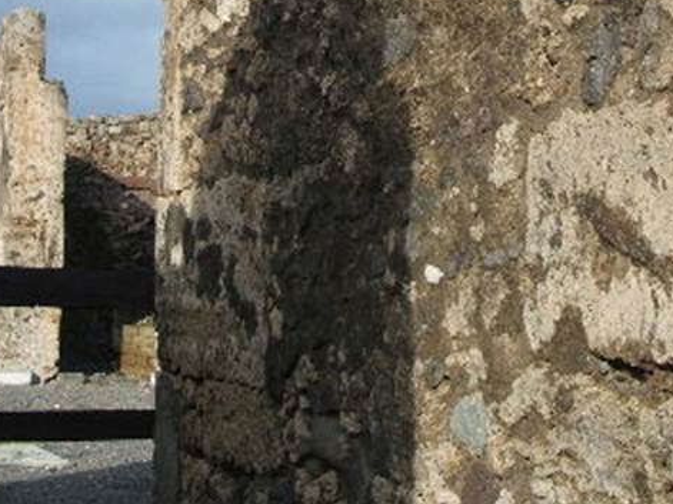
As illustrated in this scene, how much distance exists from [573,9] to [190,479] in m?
2.61

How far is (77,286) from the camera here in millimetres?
6169

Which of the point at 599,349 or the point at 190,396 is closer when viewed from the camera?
the point at 599,349

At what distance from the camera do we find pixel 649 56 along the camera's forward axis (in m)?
3.08

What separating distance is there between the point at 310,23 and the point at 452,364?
49.5 inches

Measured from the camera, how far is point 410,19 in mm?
3997

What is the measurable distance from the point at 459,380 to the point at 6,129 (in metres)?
11.2

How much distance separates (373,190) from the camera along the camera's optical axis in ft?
13.6

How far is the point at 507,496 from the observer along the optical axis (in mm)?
3528

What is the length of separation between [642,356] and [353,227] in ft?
4.35

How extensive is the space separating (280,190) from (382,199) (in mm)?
645

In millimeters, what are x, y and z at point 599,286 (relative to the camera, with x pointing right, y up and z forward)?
(532, -69, 3217)

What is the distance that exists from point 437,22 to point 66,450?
20.8 feet

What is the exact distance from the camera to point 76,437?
5936 millimetres

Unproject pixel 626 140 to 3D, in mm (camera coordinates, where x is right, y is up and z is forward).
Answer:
(575, 221, 3138)

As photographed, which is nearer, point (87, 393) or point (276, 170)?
point (276, 170)

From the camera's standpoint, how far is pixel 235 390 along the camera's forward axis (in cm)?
501

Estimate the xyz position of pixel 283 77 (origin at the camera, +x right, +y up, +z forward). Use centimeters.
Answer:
(-16, 52, 472)

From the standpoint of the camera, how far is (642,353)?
3.08 metres

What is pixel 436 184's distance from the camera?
3.85 meters

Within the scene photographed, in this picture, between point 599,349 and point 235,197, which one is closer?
point 599,349

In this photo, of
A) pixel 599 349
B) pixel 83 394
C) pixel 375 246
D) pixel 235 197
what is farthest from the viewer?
pixel 83 394

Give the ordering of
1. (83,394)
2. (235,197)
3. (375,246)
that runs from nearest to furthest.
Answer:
(375,246) → (235,197) → (83,394)
